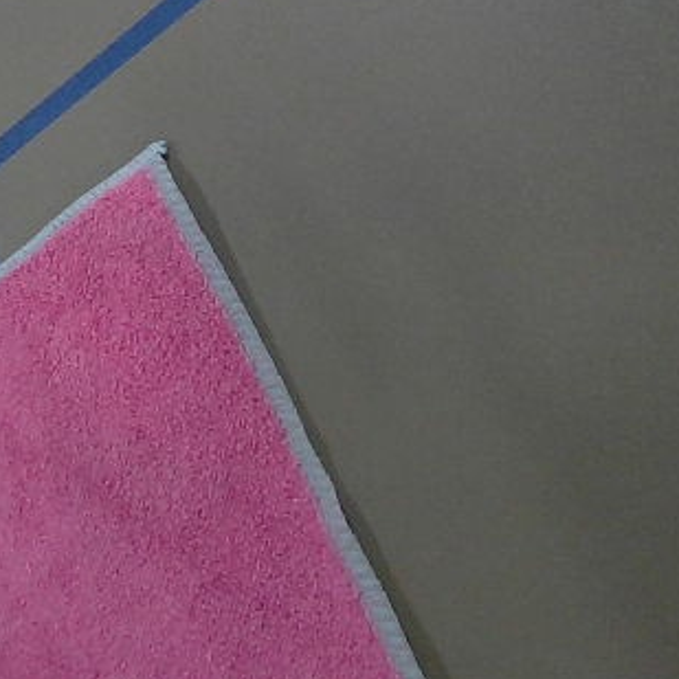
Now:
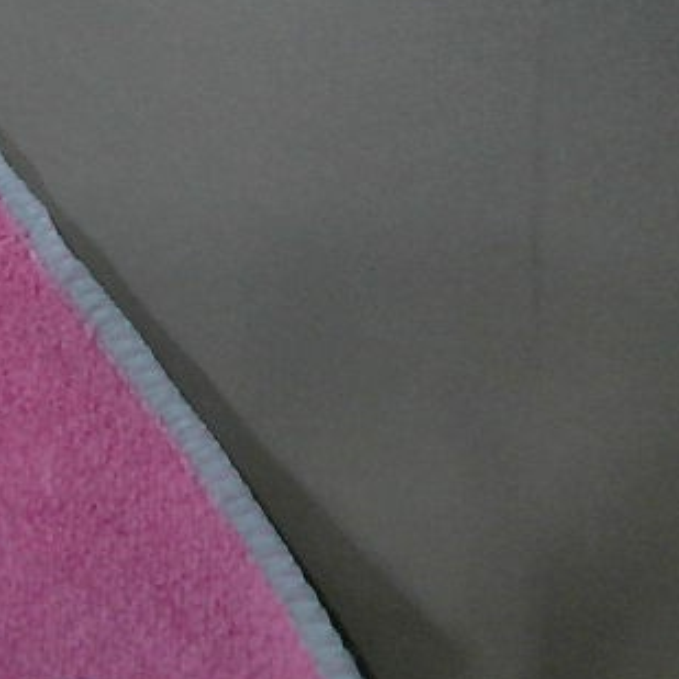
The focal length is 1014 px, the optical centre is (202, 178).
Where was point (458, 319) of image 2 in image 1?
[625, 677]
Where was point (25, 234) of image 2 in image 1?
[316, 499]
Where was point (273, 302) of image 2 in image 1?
[493, 615]
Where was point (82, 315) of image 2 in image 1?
[351, 577]
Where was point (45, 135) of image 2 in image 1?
[340, 428]
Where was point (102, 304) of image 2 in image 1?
[367, 574]
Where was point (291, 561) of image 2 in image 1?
out of view
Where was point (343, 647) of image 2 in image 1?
out of view
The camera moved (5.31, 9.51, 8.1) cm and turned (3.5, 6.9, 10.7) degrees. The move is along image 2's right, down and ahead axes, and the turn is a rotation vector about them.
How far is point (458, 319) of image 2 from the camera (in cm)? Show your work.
In image 1: (625, 677)
Lens distortion: small
Corrected for the turn = (625, 677) rotated by (-3.5, -6.9, -10.7) degrees = (586, 654)
Parallax in y = 654 - 319 = 335 px
Pixels from centre = 654 - 178 = 476 px
Depth = (focal length · move down - pixels from centre · move ahead) / parallax = (1014 · 9.51 - 476 · 8.1) / 335 = (9643.14 - 3855.6) / 335 = 5787.54 / 335 = 17.3 cm
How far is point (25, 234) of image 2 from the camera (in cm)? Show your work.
In image 1: (316, 499)
Lens distortion: small
Corrected for the turn = (316, 499) rotated by (-3.5, -6.9, -10.7) degrees = (259, 549)
Parallax in y = 549 - 234 = 315 px
Pixels from centre = 549 - 178 = 371 px
Depth = (focal length · move down - pixels from centre · move ahead) / parallax = (1014 · 9.51 - 371 · 8.1) / 315 = (9643.14 - 3005.1) / 315 = 6638.04 / 315 = 21.1 cm
